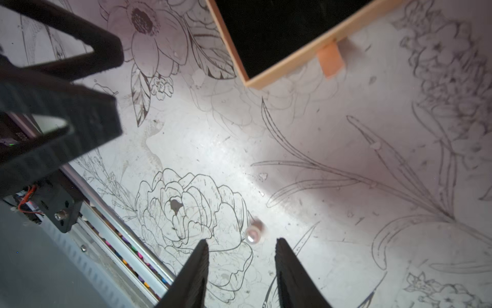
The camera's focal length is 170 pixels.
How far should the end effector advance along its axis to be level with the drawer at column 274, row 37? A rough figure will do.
0.05 metres

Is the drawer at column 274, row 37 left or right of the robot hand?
right

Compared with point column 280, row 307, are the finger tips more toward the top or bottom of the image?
top

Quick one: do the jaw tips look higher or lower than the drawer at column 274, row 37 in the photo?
lower

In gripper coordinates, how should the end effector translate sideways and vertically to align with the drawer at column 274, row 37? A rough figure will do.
0.02 metres right / 0.10 metres up

